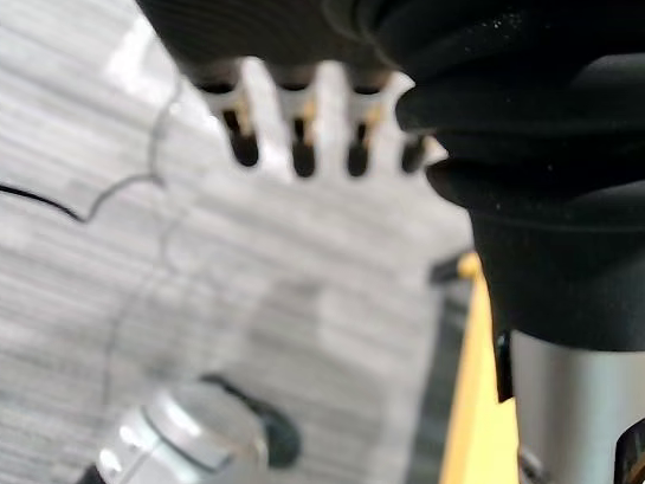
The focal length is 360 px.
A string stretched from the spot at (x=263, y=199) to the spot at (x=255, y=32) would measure 55 centimeters.
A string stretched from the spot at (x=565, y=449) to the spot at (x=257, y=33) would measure 13 centimeters.
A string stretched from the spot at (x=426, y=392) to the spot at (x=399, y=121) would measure 63 centimeters.
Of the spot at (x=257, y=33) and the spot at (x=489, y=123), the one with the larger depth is the spot at (x=257, y=33).
